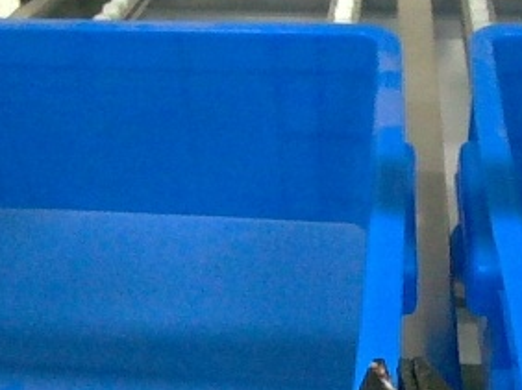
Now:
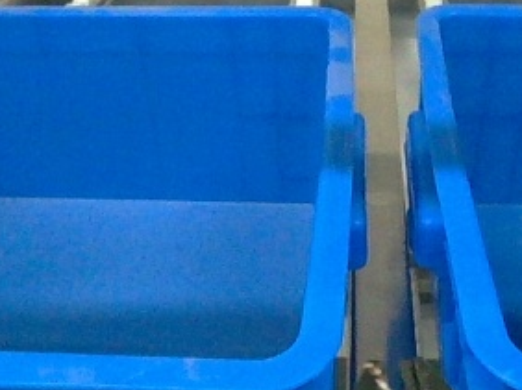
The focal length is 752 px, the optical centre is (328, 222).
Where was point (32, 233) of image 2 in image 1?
[69, 247]
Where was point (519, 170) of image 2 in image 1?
out of view
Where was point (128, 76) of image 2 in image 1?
[169, 92]
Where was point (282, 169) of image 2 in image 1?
[323, 187]
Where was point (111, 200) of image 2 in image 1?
[149, 214]
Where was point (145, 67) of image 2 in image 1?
[186, 83]
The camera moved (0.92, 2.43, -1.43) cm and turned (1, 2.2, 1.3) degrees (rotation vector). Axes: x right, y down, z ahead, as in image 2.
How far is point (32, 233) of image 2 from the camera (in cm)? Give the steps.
In image 1: (69, 247)
Lens distortion: small
Corrected for the turn = (69, 247) rotated by (-1, -2.2, -1.3) degrees = (37, 267)
Disparity in y = 267 - 233 = 34 px
Pixels from centre = 267 - 222 = 45 px
Depth = (focal length · move down - pixels from centre · move ahead) / disparity = (752 · 2.43 - 45 · (-1.43)) / 34 = (1827.36 - (-64.35)) / 34 = 1891.71 / 34 = 55.6 cm
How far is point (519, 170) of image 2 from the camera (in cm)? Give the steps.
In image 1: out of view, so can't triangulate
Estimated depth ≈ 55.2 cm
